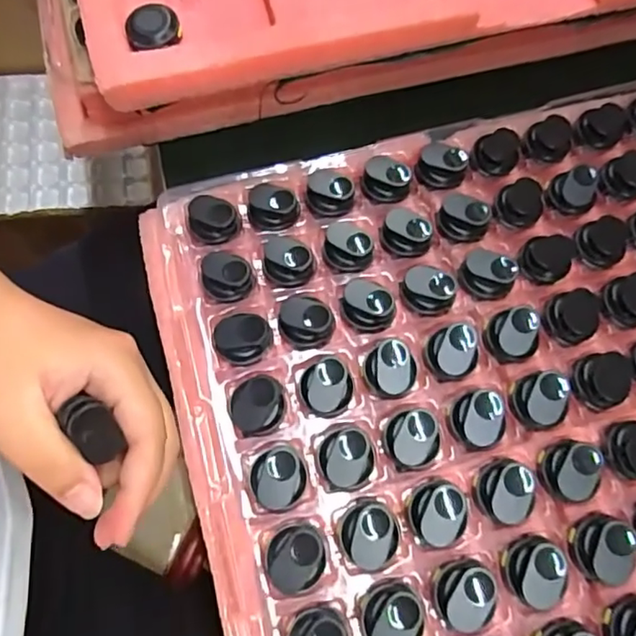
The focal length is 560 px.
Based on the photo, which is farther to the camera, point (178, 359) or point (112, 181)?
point (112, 181)

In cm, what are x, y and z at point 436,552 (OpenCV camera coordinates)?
(5.7, 11.3, 28.4)

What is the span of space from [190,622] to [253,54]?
480 mm

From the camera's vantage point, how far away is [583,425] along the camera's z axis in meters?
0.31

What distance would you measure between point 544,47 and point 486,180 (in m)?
0.13

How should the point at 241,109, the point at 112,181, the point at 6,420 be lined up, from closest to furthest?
the point at 6,420
the point at 241,109
the point at 112,181

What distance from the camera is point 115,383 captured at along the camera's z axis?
0.783 ft

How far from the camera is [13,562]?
33.6 centimetres

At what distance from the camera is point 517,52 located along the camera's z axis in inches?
15.42

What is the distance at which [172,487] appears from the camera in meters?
0.54

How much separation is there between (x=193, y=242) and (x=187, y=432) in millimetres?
109

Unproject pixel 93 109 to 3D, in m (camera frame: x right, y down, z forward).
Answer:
(-0.141, -0.131, 0.339)

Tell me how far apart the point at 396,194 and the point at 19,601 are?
0.33 meters

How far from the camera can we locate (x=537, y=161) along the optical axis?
35.3cm

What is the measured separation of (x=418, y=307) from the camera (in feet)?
1.05

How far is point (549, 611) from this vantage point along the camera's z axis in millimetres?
274

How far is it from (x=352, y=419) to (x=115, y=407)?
0.12m

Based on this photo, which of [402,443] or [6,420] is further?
[402,443]

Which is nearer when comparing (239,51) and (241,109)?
(239,51)

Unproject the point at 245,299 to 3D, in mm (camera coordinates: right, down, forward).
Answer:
(-41, -11, 314)

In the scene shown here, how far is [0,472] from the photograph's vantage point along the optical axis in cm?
33.2

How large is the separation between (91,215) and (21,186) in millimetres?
272

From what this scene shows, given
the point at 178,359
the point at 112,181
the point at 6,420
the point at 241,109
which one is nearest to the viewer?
the point at 6,420
